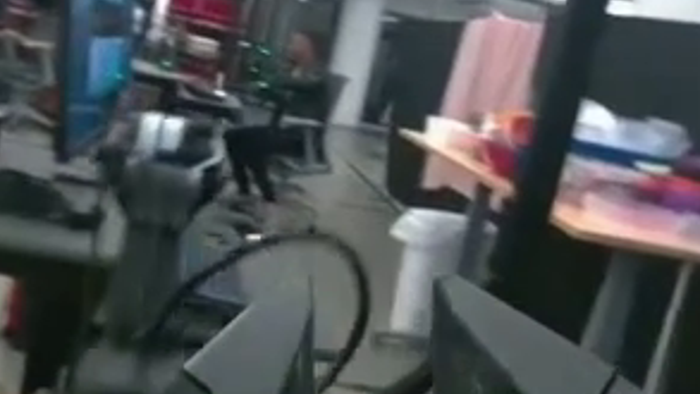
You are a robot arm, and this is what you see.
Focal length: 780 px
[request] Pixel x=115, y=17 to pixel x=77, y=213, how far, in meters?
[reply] roughly 0.389 m
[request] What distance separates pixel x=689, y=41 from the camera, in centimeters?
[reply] roughly 301.9 cm
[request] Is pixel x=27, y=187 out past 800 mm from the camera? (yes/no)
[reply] yes
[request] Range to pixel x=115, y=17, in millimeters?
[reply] roughly 1311 mm
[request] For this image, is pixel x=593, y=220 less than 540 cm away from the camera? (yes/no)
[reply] yes
